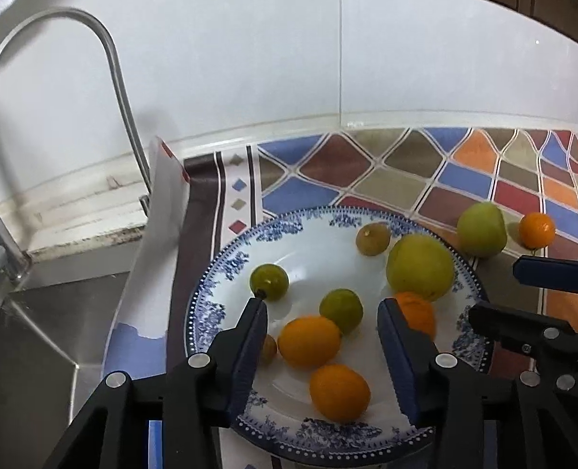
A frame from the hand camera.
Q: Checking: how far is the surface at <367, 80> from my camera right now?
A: 12.6 inches
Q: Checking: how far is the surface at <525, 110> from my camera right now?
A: 14.4 inches
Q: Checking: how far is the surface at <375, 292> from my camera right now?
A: 8.4 inches
